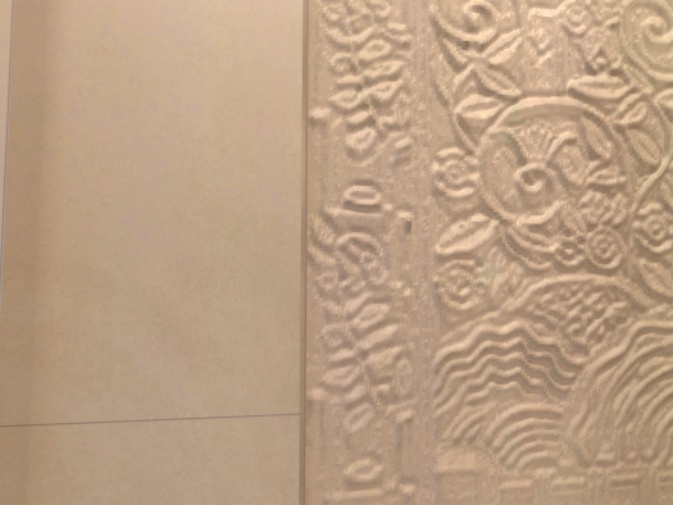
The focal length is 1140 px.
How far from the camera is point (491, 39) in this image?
6.07ft

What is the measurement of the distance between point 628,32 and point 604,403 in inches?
25.7

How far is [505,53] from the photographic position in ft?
6.11

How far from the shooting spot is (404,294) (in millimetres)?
1753

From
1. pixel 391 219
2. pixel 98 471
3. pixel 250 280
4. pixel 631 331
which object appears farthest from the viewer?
pixel 631 331

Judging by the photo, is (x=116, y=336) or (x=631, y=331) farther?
(x=631, y=331)

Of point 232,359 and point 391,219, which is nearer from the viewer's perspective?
point 232,359

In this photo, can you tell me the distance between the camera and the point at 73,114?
1552 mm

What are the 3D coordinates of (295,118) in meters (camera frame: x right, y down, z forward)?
(-0.06, -0.20, 1.68)

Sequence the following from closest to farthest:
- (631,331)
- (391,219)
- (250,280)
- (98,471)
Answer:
(98,471) < (250,280) < (391,219) < (631,331)

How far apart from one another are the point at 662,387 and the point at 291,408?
27.1 inches

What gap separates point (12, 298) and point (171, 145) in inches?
11.4

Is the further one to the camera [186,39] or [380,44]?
[380,44]

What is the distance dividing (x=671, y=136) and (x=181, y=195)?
0.91 metres

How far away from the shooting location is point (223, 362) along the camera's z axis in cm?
161

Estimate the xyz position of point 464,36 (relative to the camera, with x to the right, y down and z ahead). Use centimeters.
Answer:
(21, -35, 184)

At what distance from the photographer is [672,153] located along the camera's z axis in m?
1.99

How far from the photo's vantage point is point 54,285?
5.01ft

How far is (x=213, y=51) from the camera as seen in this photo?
5.36ft

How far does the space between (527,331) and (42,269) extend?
76 cm

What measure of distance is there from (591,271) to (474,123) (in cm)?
33

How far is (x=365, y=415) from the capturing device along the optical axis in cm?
171

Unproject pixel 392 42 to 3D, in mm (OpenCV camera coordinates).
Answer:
(88, -331, 1779)
